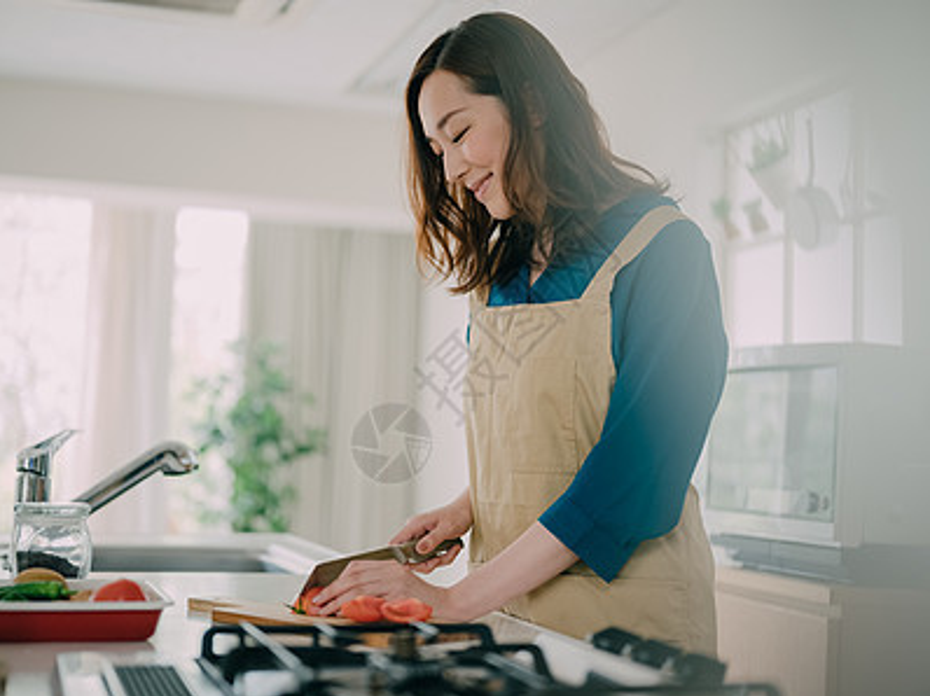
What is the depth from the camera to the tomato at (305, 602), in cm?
131.0
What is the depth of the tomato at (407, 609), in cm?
115.4
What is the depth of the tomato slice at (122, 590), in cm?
122.4
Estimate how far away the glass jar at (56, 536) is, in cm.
153.9
